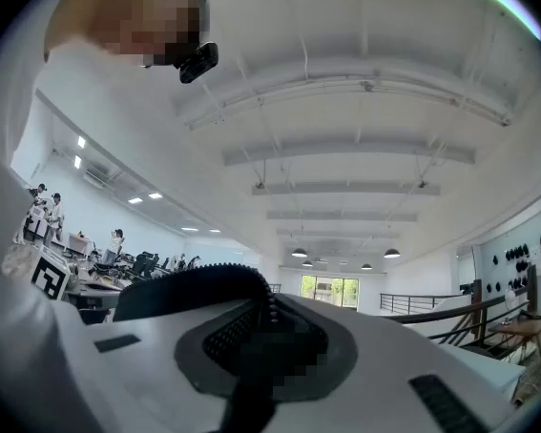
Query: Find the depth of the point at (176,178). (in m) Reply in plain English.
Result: Estimated at 2.23 metres.
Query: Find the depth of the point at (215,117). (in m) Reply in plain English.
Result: 1.98 metres from the camera.
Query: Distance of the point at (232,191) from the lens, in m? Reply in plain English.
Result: The point at (232,191) sits about 3.74 metres away.
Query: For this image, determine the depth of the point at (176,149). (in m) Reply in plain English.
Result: It's about 2.14 metres away.
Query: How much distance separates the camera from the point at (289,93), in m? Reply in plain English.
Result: The depth is 1.63 metres.
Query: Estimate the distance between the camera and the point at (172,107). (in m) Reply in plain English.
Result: Depth: 1.84 metres.
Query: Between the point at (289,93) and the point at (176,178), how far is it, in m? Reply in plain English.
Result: It comes to 2.22 metres.
